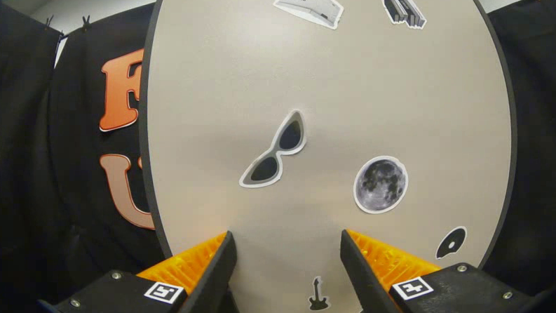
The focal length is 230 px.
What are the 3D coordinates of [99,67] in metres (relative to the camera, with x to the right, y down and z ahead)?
(-0.639, -0.337, 0.566)

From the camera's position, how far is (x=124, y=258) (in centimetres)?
64.1

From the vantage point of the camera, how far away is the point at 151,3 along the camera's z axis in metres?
0.550

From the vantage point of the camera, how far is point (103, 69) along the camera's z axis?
1.857 feet

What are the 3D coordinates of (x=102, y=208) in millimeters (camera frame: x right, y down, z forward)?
(-619, 223, 619)

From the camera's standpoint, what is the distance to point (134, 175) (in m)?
0.601

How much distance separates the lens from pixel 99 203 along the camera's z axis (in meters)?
0.617

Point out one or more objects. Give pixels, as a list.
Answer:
- cabinet door [324, 88]

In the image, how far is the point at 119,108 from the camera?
22.74 inches

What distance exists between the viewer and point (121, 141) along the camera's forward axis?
1.937 ft

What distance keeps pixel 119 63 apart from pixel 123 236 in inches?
26.43

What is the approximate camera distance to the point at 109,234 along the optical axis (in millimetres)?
630
